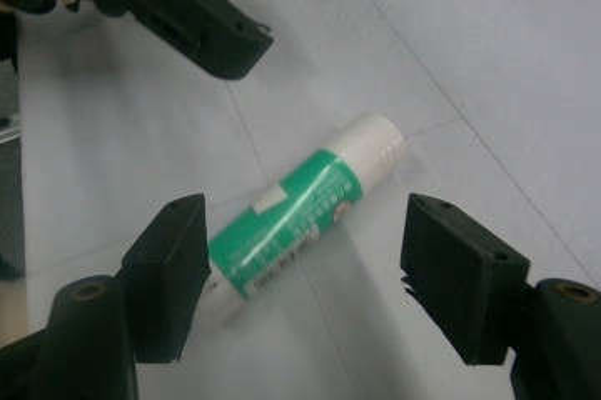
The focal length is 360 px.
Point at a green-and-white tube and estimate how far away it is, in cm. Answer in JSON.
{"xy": [296, 210], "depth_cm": 12.2}
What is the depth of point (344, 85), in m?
0.173
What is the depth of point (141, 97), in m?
0.184
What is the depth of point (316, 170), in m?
0.126
